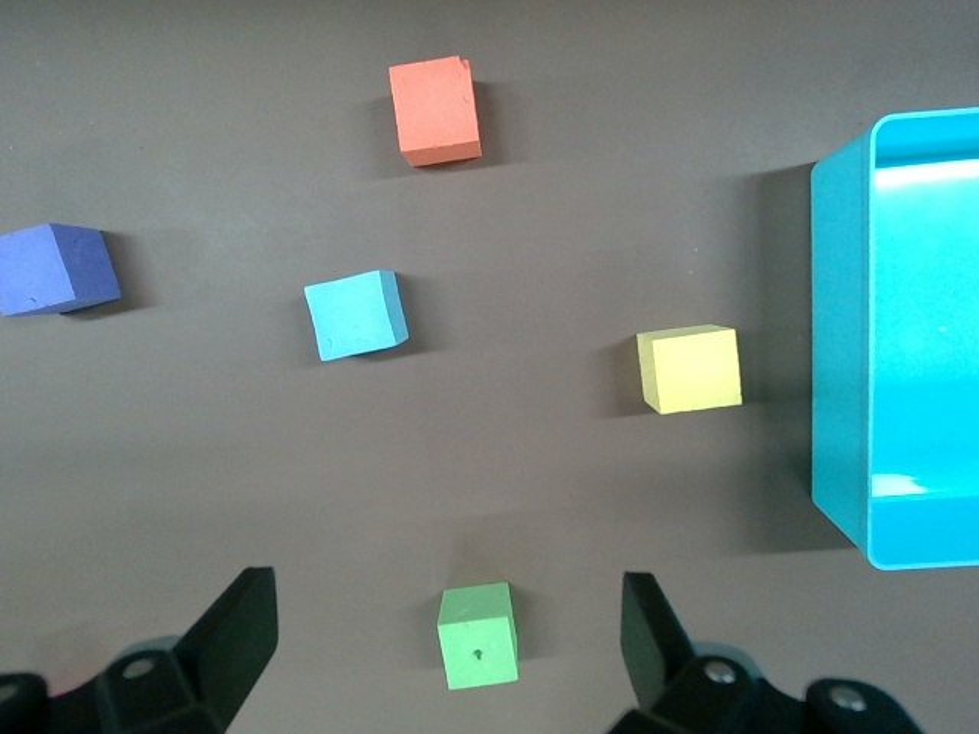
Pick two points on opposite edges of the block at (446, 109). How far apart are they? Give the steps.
Actual size ≈ 5.8 cm
Edges: (397, 117), (474, 106)
Apparent size = √((474 - 397)² + (117 - 106)²) = 78 px
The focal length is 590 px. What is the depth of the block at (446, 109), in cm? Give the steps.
Distance from the camera = focal length × actual size / apparent size = 590 × 5.8 / 78 = 43.9 cm
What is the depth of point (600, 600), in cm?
55.3
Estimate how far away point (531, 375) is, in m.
0.525
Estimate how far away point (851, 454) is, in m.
0.447
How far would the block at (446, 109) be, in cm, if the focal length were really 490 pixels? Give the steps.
Distance from the camera = focal length × actual size / apparent size = 490 × 5.8 / 78 = 36.4 cm
